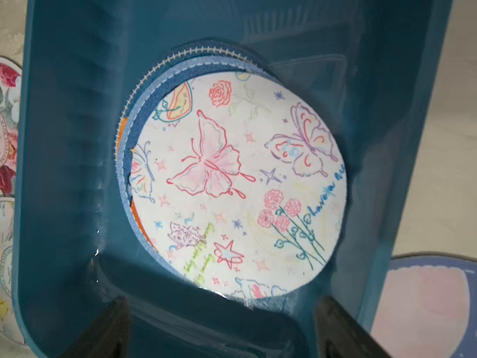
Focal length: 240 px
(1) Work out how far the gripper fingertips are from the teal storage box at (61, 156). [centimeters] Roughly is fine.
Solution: 19 centimeters
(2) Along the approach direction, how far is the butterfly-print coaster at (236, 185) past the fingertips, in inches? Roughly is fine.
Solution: 5 inches
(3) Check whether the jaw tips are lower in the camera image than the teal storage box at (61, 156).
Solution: yes
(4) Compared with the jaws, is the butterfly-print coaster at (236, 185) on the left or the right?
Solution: right
